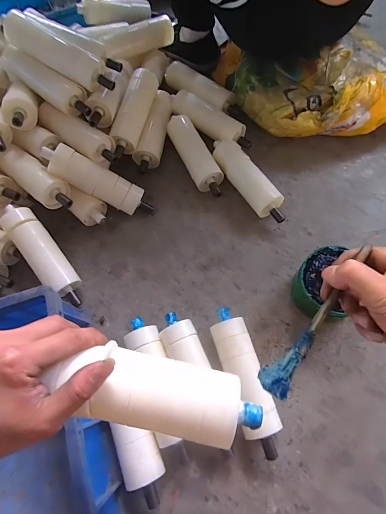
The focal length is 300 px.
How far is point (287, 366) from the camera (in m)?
0.26
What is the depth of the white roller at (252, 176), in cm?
63.3
